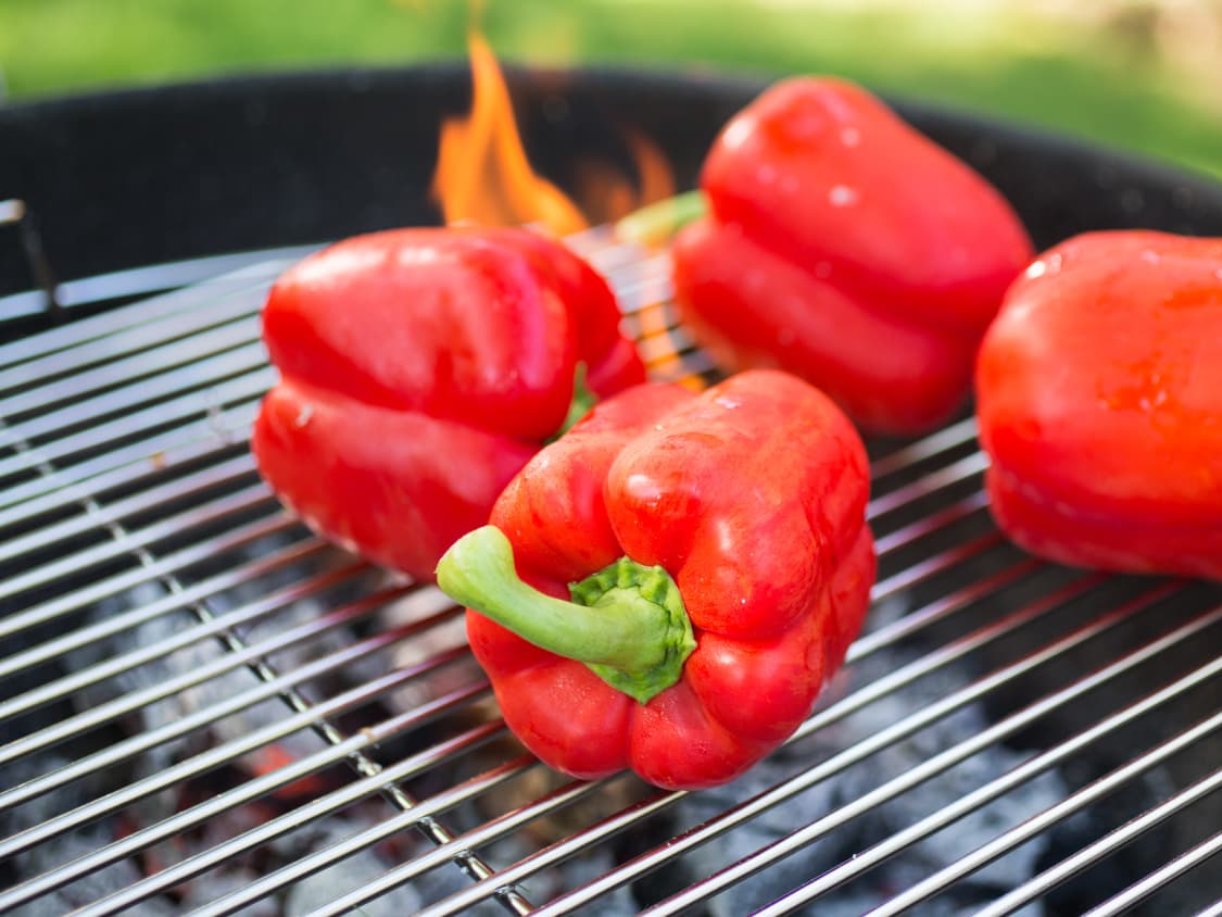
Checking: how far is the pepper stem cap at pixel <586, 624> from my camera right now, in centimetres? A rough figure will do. 41 centimetres
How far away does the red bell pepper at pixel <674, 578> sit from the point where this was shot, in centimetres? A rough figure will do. 42 centimetres
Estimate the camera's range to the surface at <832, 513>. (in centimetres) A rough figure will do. 44 centimetres
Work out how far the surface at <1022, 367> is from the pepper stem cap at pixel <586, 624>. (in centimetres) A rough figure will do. 14 centimetres
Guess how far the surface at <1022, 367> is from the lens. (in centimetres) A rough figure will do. 49 centimetres
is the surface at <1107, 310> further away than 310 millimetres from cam yes
